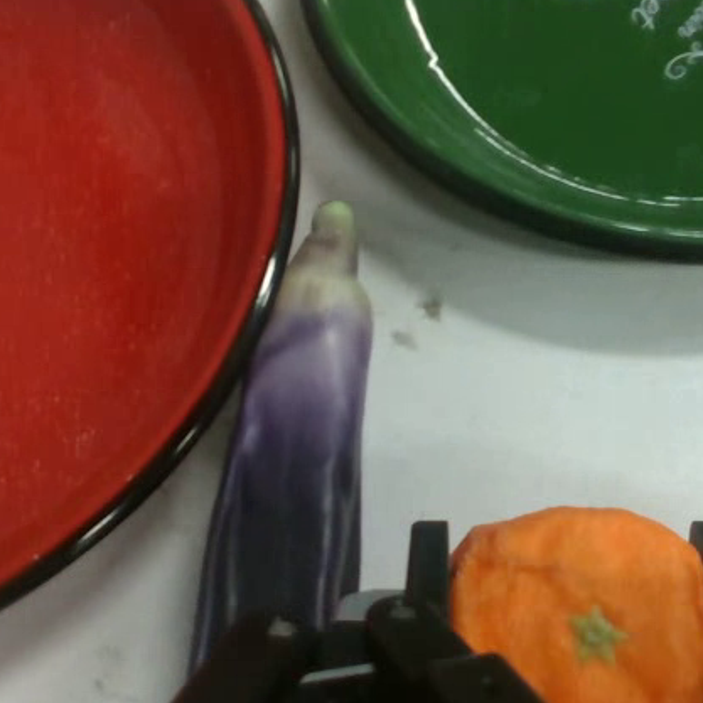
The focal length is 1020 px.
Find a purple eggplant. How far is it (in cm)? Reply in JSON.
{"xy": [292, 442], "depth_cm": 22.5}
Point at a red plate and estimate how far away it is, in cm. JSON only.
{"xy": [48, 287], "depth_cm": 27.7}
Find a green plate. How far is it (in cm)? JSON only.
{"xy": [654, 137], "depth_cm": 27.5}
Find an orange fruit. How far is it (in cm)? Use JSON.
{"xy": [587, 622], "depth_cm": 15.5}
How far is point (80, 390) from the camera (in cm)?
26.5
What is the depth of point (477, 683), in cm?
10.9
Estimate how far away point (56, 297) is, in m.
0.276
